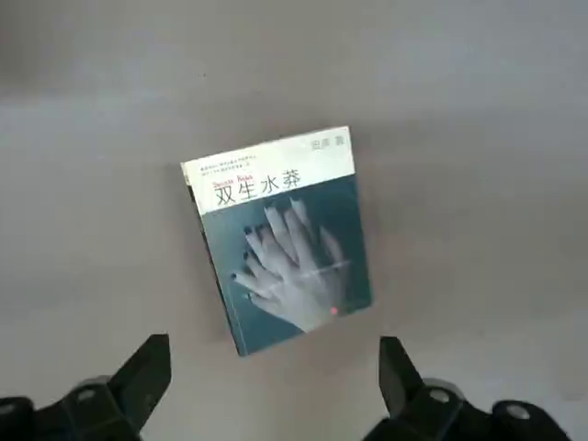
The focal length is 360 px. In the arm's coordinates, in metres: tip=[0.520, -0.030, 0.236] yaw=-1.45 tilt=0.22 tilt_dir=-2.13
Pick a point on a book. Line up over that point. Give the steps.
Book: pixel (277, 201)
Spot straight below the gripper: (255, 223)
Gap right in the image ≈ 0.023 m
Gap up in the image ≈ 0.020 m
Image right, in the arm's axes = (cos(yaw), sin(yaw)) = (cos(-1.45), sin(-1.45)) = (0.121, -0.993)
Image up, in the arm's axes = (-sin(yaw), cos(yaw)) = (0.993, 0.121)
Move = gap right × image right + gap up × image up = 0.023 × (0.121, -0.993) + 0.020 × (0.993, 0.121) = (0.023, -0.020) m
Target = tip + move = (0.520, -0.030) + (0.023, -0.020) = (0.543, -0.050) m
Distance to move = √(0.023² + (-0.020)²) = 0.030 m
Already lined up (within 0.02 m)? 0.030 ≥ 0.02, so no
